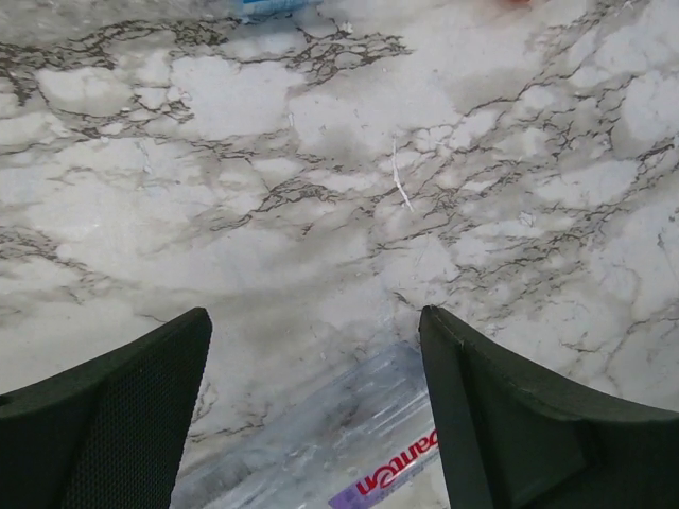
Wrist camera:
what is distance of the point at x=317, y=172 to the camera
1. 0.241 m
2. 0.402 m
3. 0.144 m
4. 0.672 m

1. 0.241 m

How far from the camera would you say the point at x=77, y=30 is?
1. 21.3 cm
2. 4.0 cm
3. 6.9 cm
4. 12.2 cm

1. 21.3 cm

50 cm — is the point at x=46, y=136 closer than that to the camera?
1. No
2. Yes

2. Yes

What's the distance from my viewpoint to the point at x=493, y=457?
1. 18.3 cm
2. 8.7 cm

2. 8.7 cm

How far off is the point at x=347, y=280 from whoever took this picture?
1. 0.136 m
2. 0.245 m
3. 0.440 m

2. 0.245 m

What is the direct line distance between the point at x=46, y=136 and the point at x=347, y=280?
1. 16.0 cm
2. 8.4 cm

1. 16.0 cm

